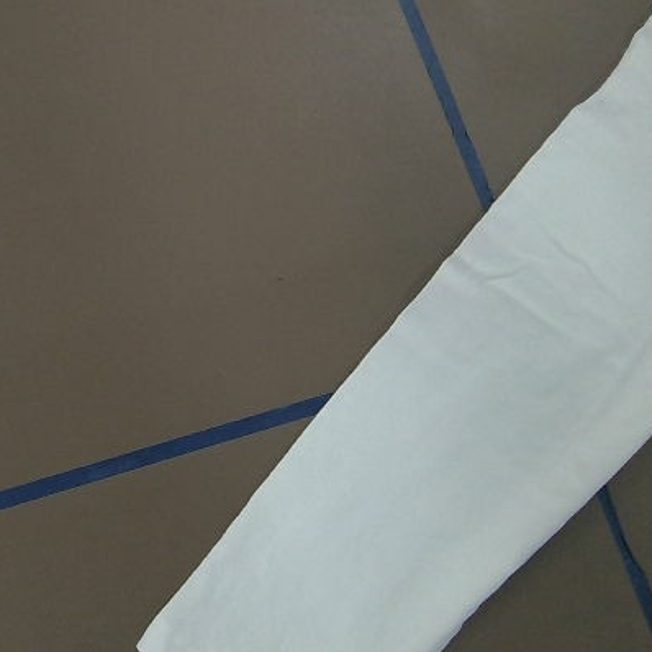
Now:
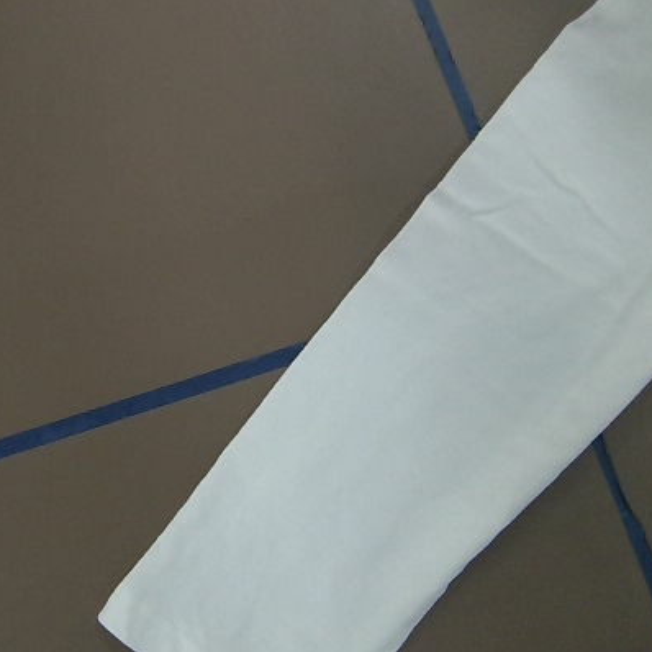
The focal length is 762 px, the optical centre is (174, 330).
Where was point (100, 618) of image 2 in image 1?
[139, 646]
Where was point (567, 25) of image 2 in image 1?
[574, 108]
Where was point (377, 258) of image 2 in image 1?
[398, 317]
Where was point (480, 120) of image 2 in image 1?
[494, 193]
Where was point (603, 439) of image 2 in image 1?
[607, 491]
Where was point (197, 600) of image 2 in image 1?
[228, 632]
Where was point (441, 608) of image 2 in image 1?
[456, 646]
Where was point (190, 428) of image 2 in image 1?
[224, 471]
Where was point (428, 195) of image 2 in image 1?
[445, 261]
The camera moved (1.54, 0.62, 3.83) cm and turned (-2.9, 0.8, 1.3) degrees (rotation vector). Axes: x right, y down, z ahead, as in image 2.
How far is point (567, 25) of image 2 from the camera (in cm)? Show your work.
Same point in image 1: (574, 108)
Lens distortion: small
Without the rotation = (574, 108) rotated by (2.9, -0.8, -1.3) degrees = (561, 58)
Parallax in y = 58 - 25 = 33 px
Pixels from centre = 58 - 330 = -272 px
Depth = (focal length * move down - pixels from centre * move ahead) / parallax = (762 * 0.62 - (-272) * 3.83) / 33 = (472.44 - (-1041.76)) / 33 = 1514.2 / 33 = 45.9 cm
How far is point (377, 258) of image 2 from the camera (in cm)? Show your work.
Same point in image 1: (398, 317)
Lens distortion: small
Without the rotation = (398, 317) rotated by (2.9, -0.8, -1.3) degrees = (386, 274)
Parallax in y = 274 - 258 = 16 px
Pixels from centre = 274 - 330 = -56 px
Depth = (focal length * move down - pixels from centre * move ahead) / parallax = (762 * 0.62 - (-56) * 3.83) / 16 = (472.44 - (-214.48)) / 16 = 686.92 / 16 = 42.9 cm
